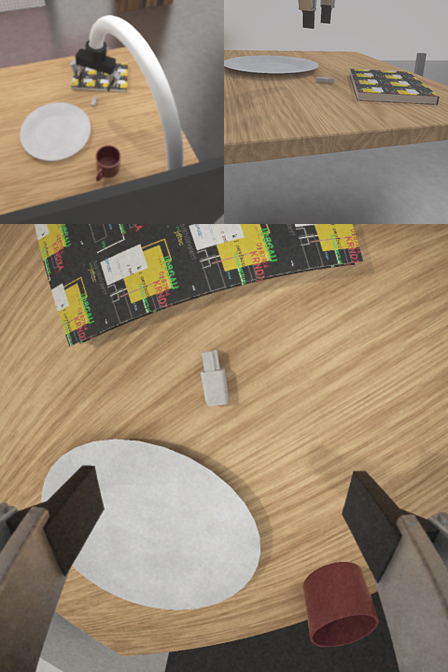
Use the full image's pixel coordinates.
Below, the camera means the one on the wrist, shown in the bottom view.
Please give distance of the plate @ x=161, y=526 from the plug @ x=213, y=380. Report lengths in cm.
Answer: 16.7cm
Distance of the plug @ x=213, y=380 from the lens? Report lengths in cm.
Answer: 21.2cm
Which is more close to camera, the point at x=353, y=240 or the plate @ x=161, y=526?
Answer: the point at x=353, y=240
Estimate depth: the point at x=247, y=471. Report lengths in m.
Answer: 0.258m
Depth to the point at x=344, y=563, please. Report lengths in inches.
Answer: 11.9in
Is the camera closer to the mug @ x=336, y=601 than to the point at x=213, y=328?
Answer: no
